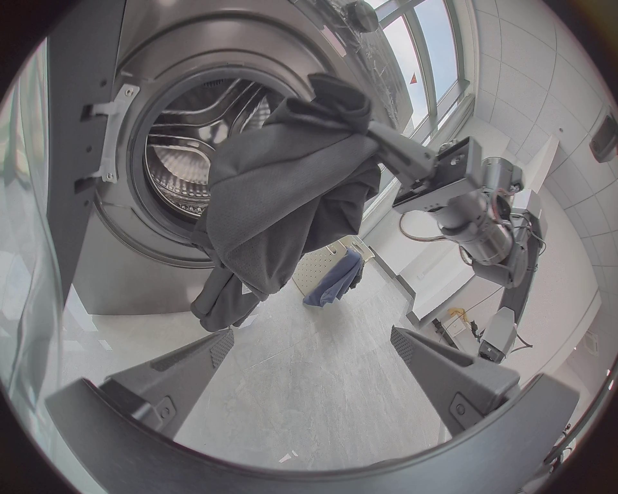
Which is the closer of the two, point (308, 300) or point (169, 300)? point (169, 300)
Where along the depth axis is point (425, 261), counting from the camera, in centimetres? 224.3
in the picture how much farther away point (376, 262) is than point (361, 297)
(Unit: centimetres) 112.0
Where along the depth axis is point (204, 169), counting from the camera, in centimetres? 45.6
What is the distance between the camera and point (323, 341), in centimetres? 71.6
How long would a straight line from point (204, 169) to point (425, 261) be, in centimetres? 281.7
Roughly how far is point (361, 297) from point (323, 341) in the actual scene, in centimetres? 68.5
